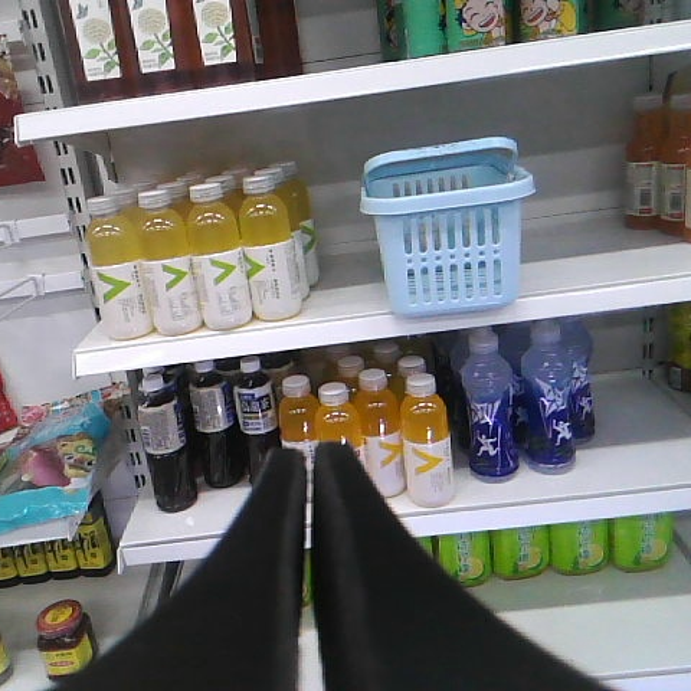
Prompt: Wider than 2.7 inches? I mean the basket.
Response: Yes

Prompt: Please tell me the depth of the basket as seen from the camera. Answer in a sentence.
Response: The basket sits about 32.0 inches away.

